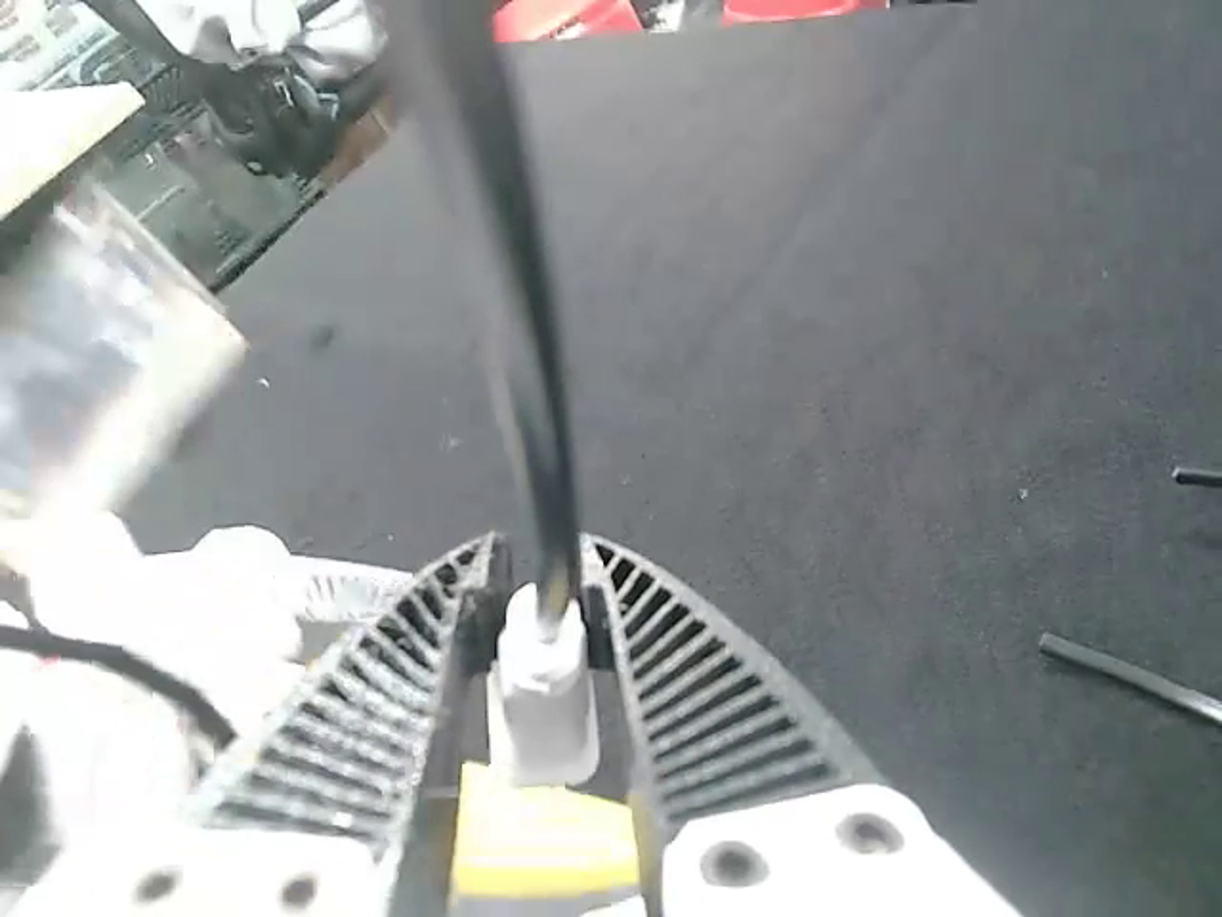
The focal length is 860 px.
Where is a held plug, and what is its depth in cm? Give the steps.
Location: (545, 698)
Edge pixels: (487, 686), (592, 682)
Span in pixels = sqrt((592 - 487)**2 + (686 - 682)**2) = 105 px
Real span ~ 1.4 cm
Depth = focal length * real span / span in pixels = 860 * 1.4 / 105 = 11.5 cm
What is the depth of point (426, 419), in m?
0.410
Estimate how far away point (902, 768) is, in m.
0.213
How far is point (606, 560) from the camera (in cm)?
12.4
